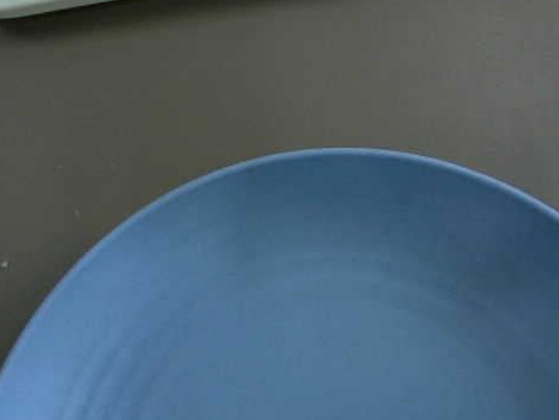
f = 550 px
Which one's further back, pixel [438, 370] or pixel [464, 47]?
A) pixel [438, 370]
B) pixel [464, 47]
B
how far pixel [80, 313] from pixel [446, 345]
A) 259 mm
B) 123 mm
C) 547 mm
B
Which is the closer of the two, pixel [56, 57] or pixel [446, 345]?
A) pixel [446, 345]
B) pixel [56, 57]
A
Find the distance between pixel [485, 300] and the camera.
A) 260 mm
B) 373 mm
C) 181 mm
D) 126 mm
C
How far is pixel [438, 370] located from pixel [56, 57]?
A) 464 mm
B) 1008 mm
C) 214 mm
C
